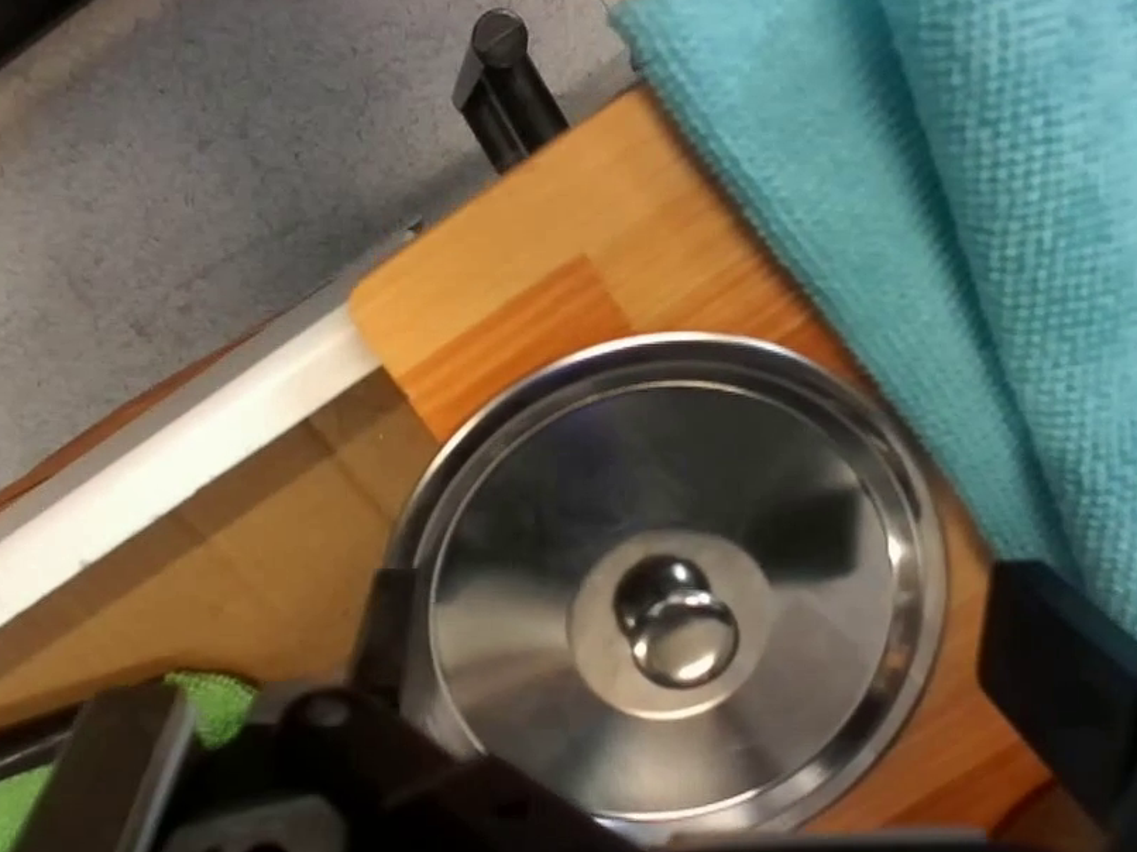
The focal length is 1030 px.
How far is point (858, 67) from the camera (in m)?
0.150
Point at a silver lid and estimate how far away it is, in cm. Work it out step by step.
Location: (669, 536)
Endpoints: (436, 461), (918, 693)
Size in pixels = √((918 − 436)² + (693 − 461)²) = 535 px
Actual size ≈ 9.3 cm
Depth = focal length × actual size / size in pixels = 1030 × 9.3 / 535 = 17.9 cm
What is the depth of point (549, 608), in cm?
17.8
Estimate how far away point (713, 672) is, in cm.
17.5
